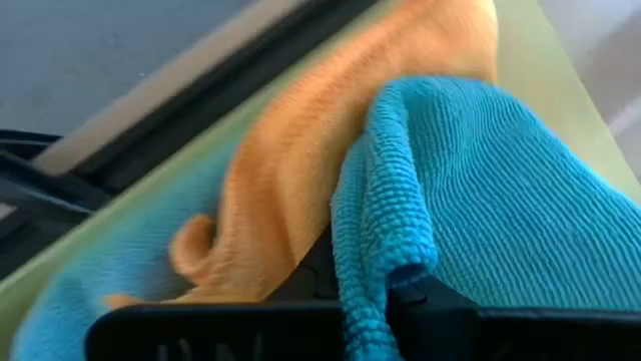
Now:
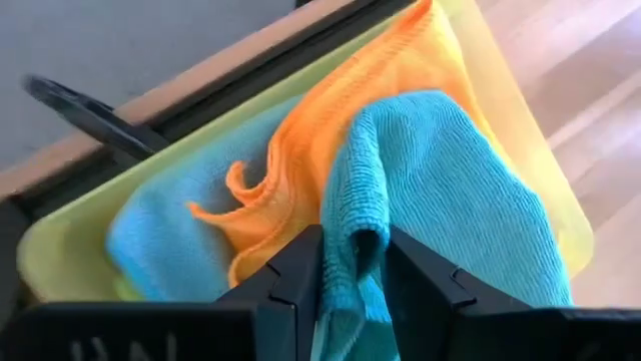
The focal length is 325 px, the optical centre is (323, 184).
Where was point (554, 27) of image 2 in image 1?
out of view
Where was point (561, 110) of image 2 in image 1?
[621, 86]
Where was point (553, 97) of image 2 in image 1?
[610, 70]
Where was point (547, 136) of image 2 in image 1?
[603, 122]
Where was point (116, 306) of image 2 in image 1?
on the gripper
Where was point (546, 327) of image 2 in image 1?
on the gripper
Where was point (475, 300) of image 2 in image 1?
on the gripper
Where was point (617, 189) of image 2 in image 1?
out of view
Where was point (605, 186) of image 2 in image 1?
out of view
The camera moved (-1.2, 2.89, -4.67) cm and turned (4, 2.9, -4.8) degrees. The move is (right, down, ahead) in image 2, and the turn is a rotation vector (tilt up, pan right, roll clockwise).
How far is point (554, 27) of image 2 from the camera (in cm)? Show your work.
Same point in image 1: out of view, so can't triangulate
Depth by eye ≈ 26.5 cm
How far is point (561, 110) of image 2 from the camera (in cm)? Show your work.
Same point in image 1: (621, 86)
Lens distortion: small
With the camera's turn undone = (621, 86) rotated by (-4, -2.9, 4.8) degrees = (594, 137)
Disparity in x = 594 − 561 = 33 px
Pixels from centre = 594 − 323 = 271 px
Depth = (focal length × move right − pixels from centre × move ahead) / disparity = (325 × (-1.2) − 271 × (-4.67)) / 33 = (-390 − (-1265.57)) / 33 = 875.57 / 33 = 26.5 cm
